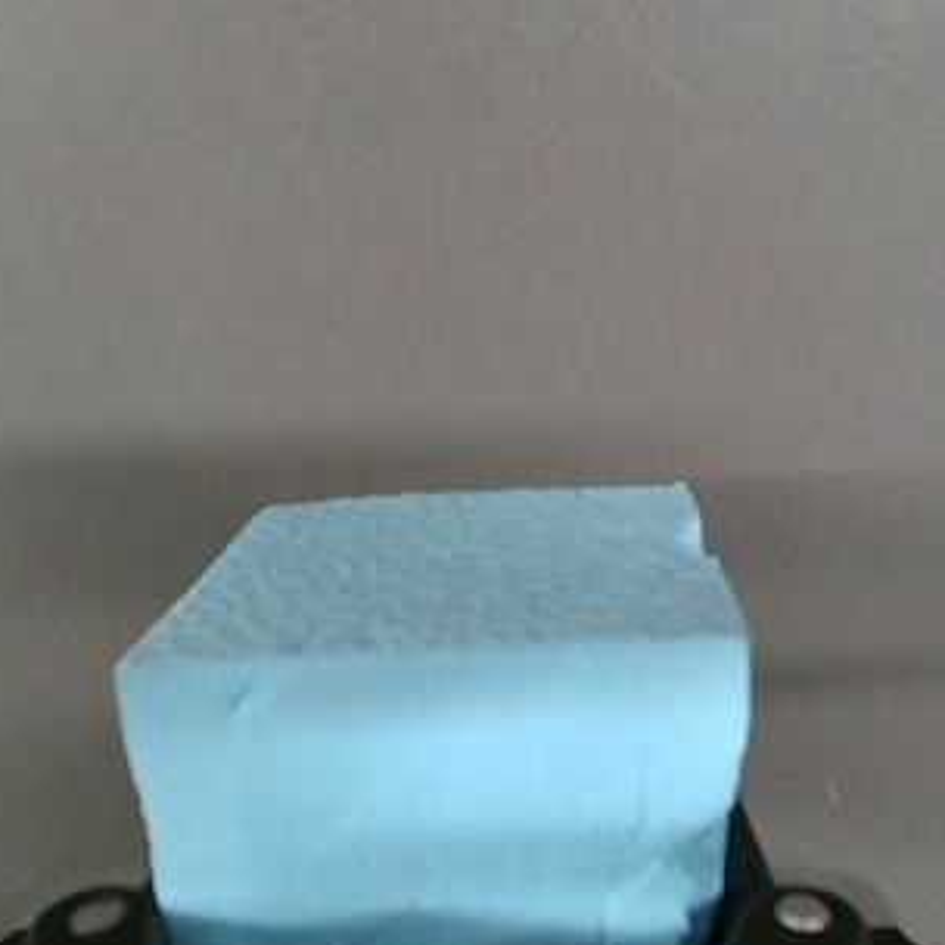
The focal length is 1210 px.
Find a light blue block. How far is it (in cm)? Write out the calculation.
Position in the image: (439, 722)
Opposite edges: (148, 826), (729, 808)
Size in pixels = sqrt((729 - 148)**2 + (826 - 808)**2) = 581 px
Physical size ~ 5.2 cm
Depth = focal length * physical size / size in pixels = 1210 * 5.2 / 581 = 10.8 cm
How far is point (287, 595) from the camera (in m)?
0.121
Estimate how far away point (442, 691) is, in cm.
10.4
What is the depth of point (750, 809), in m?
0.242
